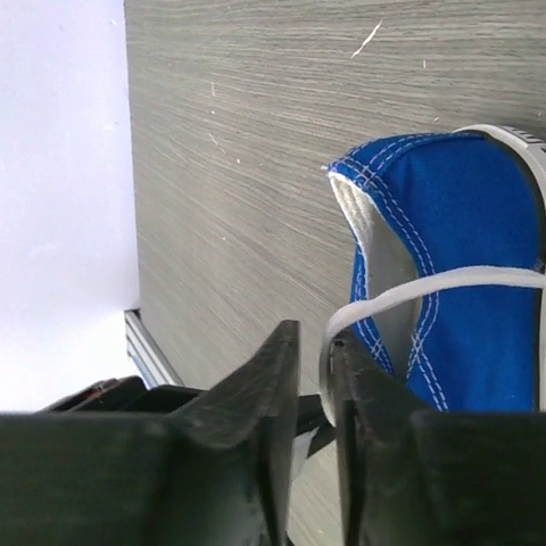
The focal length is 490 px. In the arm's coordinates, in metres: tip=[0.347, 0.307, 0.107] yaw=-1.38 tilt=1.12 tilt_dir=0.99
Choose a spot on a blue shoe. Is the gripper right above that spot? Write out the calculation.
Blue shoe: at (457, 199)
Spot straight below the gripper: (432, 305)
Gap right in the picture ≈ 0.016 m
Gap up in the picture ≈ 0.039 m
Picture right, in the arm's axes = (cos(yaw), sin(yaw)) = (cos(-1.38), sin(-1.38)) = (0.190, -0.982)
Picture up, in the arm's axes = (-sin(yaw), cos(yaw)) = (0.982, 0.190)
Move = gap right × picture right + gap up × picture up = 0.016 × (0.190, -0.982) + 0.039 × (0.982, 0.190) = (0.041, -0.008) m
Goal = tip + move = (0.347, 0.307) + (0.041, -0.008) = (0.388, 0.299) m
Length of the move = √(0.041² + (-0.008)²) = 0.042 m
Lined up (within 0.02 m)? 0.042 ≥ 0.02, so no
